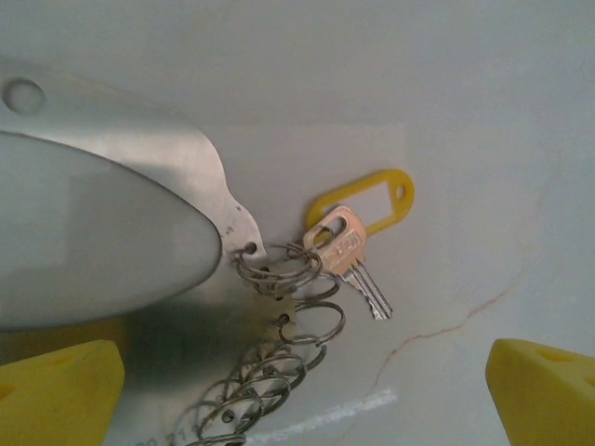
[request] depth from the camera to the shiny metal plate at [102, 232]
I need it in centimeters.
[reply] 10
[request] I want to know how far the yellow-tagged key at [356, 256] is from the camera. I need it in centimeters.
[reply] 14
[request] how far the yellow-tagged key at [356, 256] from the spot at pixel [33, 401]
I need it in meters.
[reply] 0.10
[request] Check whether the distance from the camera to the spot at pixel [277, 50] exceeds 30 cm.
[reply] no
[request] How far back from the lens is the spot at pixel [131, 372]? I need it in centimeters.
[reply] 11
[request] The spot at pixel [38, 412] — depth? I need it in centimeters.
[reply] 7
